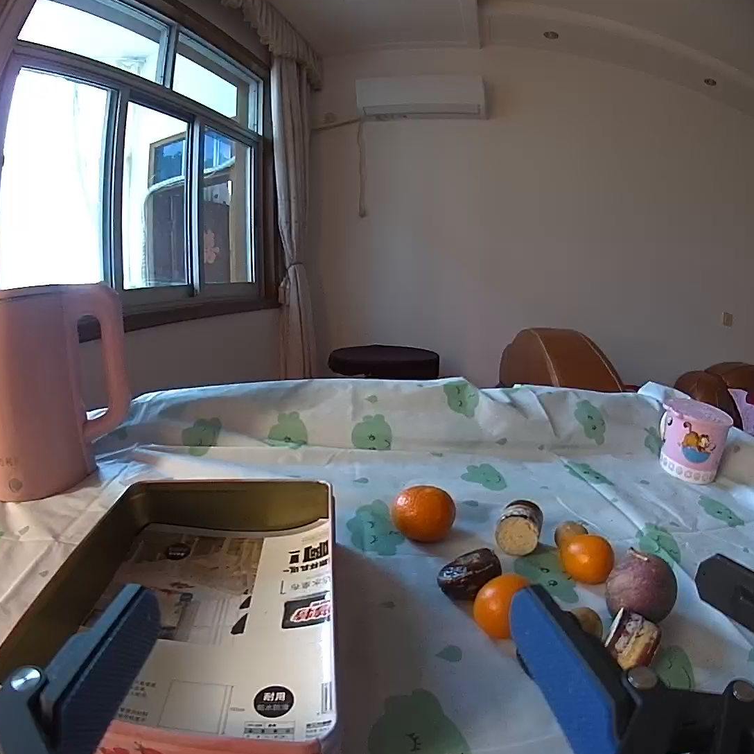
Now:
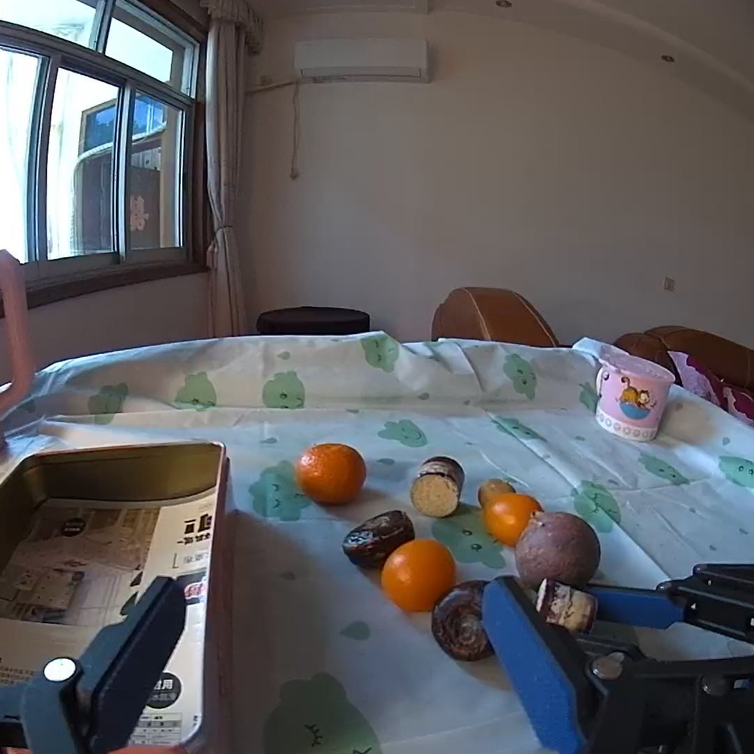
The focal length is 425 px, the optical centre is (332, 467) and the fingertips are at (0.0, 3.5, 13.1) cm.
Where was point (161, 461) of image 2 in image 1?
[265, 495]
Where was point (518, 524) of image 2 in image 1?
[591, 563]
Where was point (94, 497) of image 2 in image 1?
[198, 525]
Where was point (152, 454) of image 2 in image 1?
[258, 489]
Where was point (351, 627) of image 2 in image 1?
[445, 650]
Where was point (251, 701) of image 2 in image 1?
[357, 712]
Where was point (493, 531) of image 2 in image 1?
[568, 569]
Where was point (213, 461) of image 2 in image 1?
[317, 498]
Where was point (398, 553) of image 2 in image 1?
[489, 586]
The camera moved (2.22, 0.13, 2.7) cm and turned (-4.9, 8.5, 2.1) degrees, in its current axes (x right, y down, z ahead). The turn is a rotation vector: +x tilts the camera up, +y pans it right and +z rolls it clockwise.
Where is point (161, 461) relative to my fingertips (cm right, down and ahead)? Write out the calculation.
Match in image 1: (265, 495)
Lens distortion: too large to triangulate
Depth by eye ≈ 25.9 cm
Right of the camera ≈ -11.1 cm
Down from the camera ≈ -0.4 cm
Offset = (right, down, depth) − fingertips = (-11.1, -0.4, 25.9) − (0.0, 3.5, 13.1) = (-11.1, -3.9, 12.8) cm
Is that point where the fingertips would close? no
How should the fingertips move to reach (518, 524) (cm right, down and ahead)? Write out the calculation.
Match in image 1: (591, 563)
Lens distortion: too large to triangulate
Depth by eye ≈ 23.3 cm
Right of the camera ≈ 11.0 cm
Down from the camera ≈ 3.4 cm
Offset = (right, down, depth) − fingertips = (11.0, 3.4, 23.3) − (0.0, 3.5, 13.1) = (11.0, -0.1, 10.2) cm
Is that point where the fingertips would close? no
